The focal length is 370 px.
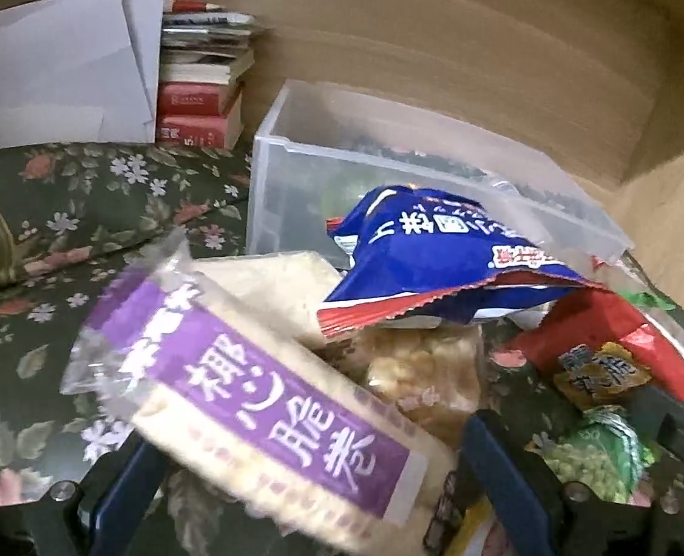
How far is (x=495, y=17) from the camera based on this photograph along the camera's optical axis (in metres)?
0.302

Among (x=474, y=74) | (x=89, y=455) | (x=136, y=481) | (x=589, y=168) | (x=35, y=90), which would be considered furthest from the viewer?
(x=589, y=168)

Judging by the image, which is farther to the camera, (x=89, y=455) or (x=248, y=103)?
(x=248, y=103)

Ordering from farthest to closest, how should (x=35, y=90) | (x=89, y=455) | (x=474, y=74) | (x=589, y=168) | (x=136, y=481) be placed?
(x=589, y=168)
(x=474, y=74)
(x=35, y=90)
(x=89, y=455)
(x=136, y=481)

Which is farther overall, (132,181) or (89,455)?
(132,181)

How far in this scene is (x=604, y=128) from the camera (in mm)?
377

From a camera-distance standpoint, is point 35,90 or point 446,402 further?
point 35,90

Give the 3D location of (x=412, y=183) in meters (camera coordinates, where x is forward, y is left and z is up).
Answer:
(0.179, -0.035, 0.047)

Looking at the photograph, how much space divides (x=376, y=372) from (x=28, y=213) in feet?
0.803

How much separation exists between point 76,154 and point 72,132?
0.050 meters

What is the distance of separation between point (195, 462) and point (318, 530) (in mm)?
36

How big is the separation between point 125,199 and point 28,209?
0.076 metres

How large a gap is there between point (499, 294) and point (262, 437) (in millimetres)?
85

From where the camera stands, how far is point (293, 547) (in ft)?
0.303

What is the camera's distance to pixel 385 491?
3.46 inches

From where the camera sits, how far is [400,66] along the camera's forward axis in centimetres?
34.5

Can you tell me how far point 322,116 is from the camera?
0.304 metres

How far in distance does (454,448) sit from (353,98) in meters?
0.276

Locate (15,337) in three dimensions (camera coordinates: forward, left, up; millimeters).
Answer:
(113, 140, -22)

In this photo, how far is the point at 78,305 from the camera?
0.470 ft

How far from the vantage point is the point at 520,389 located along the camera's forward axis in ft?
0.567

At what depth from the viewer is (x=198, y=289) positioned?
3.61 inches

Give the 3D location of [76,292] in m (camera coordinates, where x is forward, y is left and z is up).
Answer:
(0.150, 0.130, -0.005)
